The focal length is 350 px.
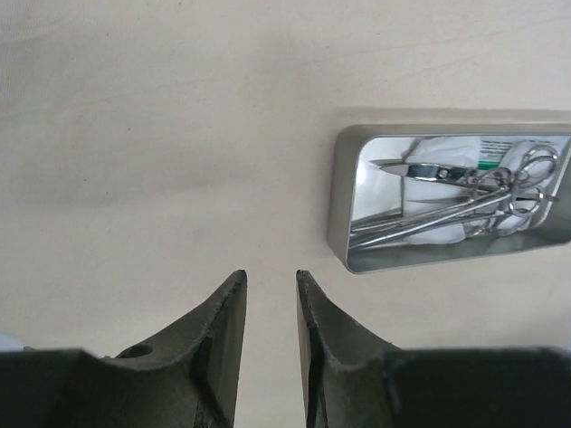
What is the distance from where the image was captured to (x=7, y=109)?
0.533 ft

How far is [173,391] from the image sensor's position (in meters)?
0.051

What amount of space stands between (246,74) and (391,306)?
0.669ft

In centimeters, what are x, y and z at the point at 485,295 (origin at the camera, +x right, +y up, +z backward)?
(17.8, -7.2, -30.7)

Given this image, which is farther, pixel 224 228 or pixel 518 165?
pixel 518 165

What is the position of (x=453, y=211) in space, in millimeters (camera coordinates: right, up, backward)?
(122, 2, -253)

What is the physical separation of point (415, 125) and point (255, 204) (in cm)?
11.2

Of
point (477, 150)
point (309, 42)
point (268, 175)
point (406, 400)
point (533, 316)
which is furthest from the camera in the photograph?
point (533, 316)

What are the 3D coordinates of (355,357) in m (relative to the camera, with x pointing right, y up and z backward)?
(0.013, -0.027, -0.064)

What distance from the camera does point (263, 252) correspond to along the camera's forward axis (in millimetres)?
228

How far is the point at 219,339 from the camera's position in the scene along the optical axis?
8.4 cm

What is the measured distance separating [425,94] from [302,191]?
3.78 inches

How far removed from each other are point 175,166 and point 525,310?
13.67 inches

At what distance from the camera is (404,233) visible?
24.8 cm

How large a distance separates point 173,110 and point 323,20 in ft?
0.298

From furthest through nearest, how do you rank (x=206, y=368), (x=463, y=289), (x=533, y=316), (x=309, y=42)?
(x=533, y=316), (x=463, y=289), (x=309, y=42), (x=206, y=368)

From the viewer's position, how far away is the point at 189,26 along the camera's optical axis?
16.8 centimetres

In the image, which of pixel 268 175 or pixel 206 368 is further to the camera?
pixel 268 175

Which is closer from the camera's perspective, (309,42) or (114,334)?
(309,42)

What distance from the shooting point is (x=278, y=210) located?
0.219 m

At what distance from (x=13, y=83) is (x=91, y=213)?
0.068 meters

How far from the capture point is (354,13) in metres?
0.185

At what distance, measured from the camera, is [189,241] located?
21.1 cm
